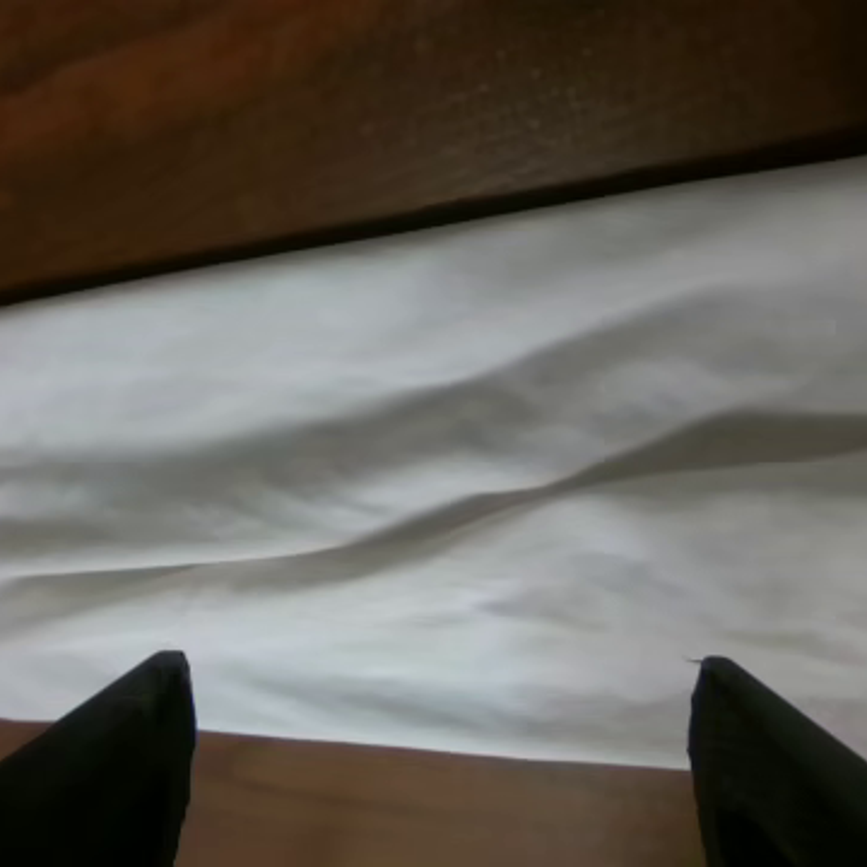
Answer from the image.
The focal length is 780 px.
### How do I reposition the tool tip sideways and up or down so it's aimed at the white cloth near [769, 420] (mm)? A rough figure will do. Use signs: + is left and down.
(-67, -6)

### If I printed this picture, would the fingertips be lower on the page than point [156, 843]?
no

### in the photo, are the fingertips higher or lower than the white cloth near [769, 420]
lower

